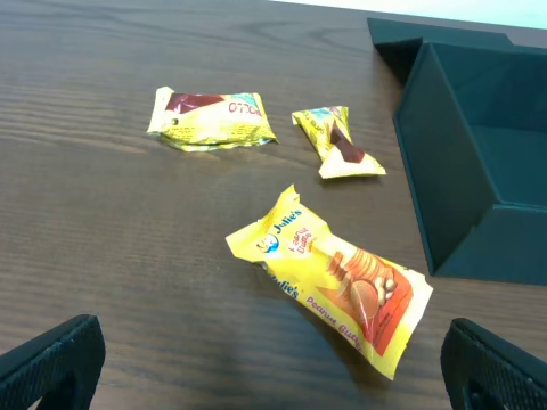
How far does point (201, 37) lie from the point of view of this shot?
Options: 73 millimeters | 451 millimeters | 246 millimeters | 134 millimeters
451 millimeters
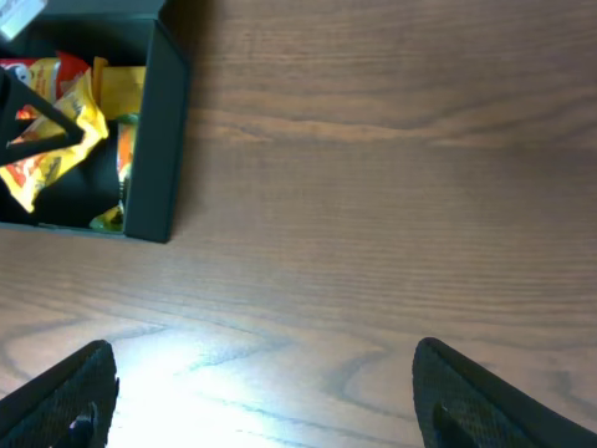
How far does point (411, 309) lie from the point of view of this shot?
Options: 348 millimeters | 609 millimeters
348 millimeters
